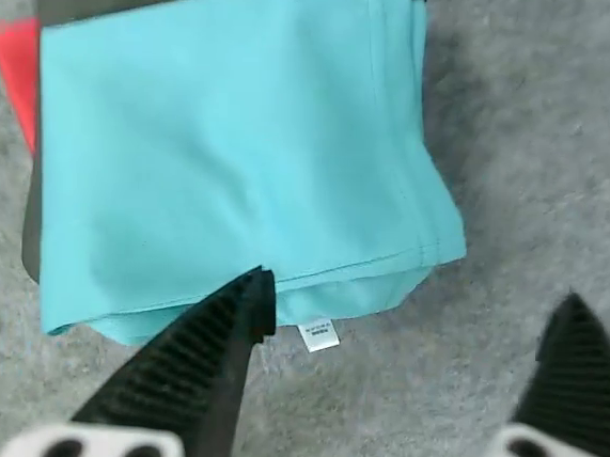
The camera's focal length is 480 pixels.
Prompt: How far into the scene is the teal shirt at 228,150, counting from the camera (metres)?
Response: 0.192m

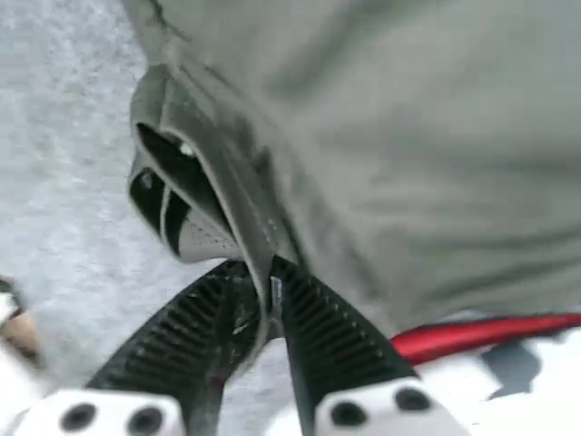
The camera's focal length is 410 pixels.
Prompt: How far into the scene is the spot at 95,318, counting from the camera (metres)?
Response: 0.203m

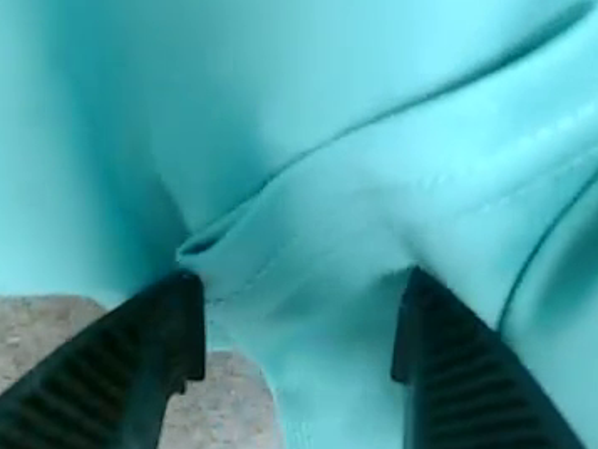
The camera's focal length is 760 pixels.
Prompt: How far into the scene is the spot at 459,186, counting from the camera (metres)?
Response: 0.126m

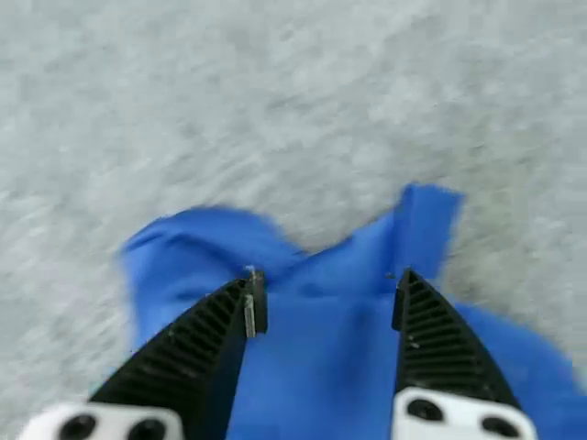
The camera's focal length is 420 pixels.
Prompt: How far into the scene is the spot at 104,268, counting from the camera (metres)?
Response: 0.192m

